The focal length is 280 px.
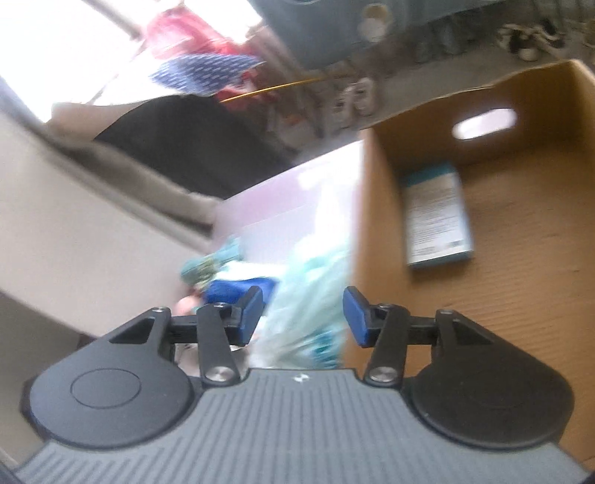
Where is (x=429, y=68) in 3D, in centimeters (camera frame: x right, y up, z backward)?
(61.7, 84.2, -106.3)

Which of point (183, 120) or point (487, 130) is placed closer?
point (487, 130)

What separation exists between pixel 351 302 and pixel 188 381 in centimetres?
7.8

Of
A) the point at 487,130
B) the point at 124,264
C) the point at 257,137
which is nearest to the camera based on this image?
the point at 487,130

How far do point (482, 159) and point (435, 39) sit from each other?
3.609 feet

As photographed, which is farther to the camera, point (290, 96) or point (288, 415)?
point (290, 96)

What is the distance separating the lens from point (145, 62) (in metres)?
1.268

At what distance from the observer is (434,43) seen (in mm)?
938

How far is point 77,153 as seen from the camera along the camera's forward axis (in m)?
0.462

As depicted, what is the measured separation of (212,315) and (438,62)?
1462 mm

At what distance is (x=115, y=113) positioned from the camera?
0.482 meters

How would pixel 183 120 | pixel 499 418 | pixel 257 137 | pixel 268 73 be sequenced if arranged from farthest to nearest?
pixel 268 73
pixel 257 137
pixel 183 120
pixel 499 418

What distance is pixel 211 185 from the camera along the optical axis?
2.762ft

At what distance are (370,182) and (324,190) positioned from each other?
236mm

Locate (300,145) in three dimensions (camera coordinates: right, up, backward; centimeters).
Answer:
(-1.7, 52.6, -147.9)

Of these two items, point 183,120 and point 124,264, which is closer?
point 124,264

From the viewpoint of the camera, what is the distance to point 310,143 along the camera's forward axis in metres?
1.423

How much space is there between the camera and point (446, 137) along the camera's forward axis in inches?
11.35

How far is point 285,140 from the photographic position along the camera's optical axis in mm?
1605

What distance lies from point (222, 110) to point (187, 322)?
99.7 centimetres

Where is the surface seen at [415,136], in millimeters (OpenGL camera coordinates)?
(137, 125, -300)

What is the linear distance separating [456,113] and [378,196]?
5.40 inches

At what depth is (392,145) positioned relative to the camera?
1.055 ft
